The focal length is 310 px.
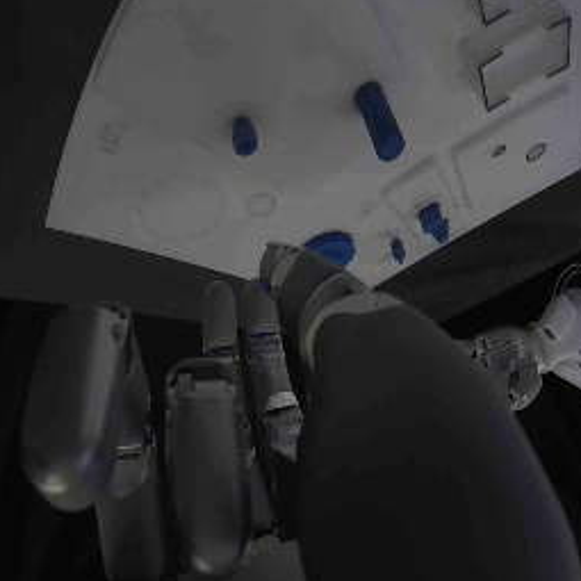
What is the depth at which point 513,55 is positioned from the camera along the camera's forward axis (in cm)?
14.0

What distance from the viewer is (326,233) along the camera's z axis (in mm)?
298

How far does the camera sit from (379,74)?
157 mm

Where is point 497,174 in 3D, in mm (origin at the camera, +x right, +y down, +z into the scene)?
(200, -101, 257)

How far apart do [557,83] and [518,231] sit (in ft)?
0.898

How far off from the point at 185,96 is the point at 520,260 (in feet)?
1.994

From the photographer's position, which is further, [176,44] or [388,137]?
[388,137]

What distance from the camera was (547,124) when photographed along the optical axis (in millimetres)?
202

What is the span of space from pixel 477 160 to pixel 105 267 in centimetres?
33.8

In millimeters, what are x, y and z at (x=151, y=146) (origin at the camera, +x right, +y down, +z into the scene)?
(-85, -71, 175)

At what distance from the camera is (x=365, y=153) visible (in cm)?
21.9

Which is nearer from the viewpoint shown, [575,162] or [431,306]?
[575,162]

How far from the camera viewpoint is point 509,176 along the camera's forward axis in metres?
0.262

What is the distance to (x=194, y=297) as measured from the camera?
1.129 ft

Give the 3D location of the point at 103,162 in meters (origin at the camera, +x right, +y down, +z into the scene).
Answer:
(-0.116, -0.066, 0.171)

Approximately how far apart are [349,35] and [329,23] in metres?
0.013

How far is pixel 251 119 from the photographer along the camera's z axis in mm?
166

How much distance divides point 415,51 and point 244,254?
198 millimetres

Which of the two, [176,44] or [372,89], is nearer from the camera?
[176,44]

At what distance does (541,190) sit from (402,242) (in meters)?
0.192

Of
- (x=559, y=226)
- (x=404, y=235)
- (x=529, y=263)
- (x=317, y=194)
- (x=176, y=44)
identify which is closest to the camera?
(x=176, y=44)

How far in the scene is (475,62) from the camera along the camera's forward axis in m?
0.148

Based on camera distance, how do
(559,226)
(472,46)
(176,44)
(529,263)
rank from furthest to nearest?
(529,263) > (559,226) > (472,46) > (176,44)
